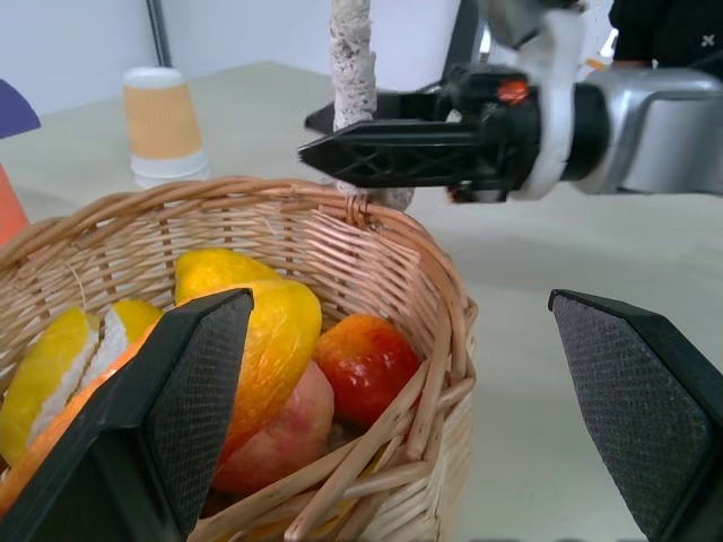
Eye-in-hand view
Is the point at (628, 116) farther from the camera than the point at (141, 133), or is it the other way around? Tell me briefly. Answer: the point at (141, 133)
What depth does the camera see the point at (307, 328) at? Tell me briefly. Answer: About 163 mm.
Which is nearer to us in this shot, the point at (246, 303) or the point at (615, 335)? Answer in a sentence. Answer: I'd say the point at (615, 335).
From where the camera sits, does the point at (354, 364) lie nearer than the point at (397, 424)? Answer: No.
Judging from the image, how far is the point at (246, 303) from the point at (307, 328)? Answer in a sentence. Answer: I'd say 63 mm.
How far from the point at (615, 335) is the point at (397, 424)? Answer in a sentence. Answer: I get 56 mm.
